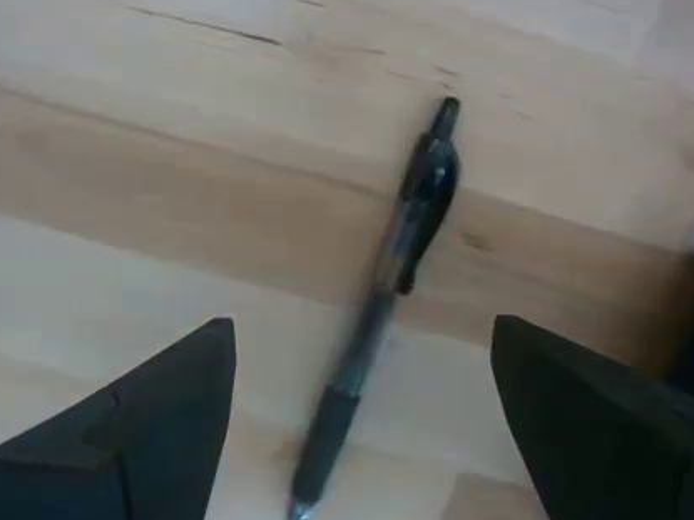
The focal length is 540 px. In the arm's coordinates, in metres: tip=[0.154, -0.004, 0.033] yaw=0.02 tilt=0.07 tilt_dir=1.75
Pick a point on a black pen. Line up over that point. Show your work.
Black pen: at (380, 310)
Where the gripper would land: (350, 258)
Offset right in the image ≈ 0.009 m
Offset up in the image ≈ -0.014 m
Image right, in the arm's axes = (cos(yaw), sin(yaw)) = (cos(0.02), sin(0.02)) = (1.000, 0.020)
Image up, in the arm's axes = (-sin(yaw), cos(yaw)) = (-0.020, 1.000)
Move = offset right × image right + offset up × image up = 0.009 × (1.000, 0.020) + (-0.014) × (-0.020, 1.000) = (0.009, -0.014) m
New position = tip + move = (0.154, -0.004) + (0.009, -0.014) = (0.163, -0.018) m
Distance to move = √(0.009² + (-0.014)²) = 0.017 m
Lined up before moving (within 0.02 m)? 0.017 < 0.02, so yes
